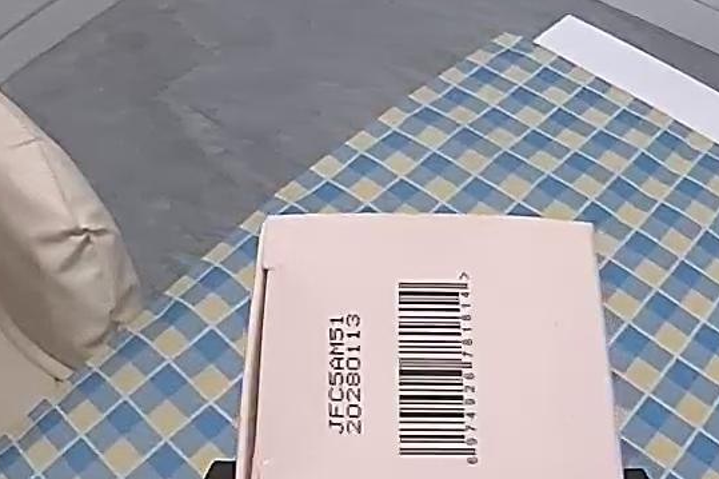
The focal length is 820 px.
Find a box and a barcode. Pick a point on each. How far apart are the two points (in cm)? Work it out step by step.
Box: pixel (424, 435), depth ≈ 10.3 cm
Barcode: pixel (431, 308), depth ≈ 11.2 cm
Gap in the image plane ≈ 1.6 cm
Depth gap = 11.2 - 10.3 = 0.9 cm
Distance = √(gap in the image plane² + depth gap²) = √(1.6² + 0.9²) = 1.8 cm
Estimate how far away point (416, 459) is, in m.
0.102
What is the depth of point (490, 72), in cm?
50.5
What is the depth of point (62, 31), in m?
1.264
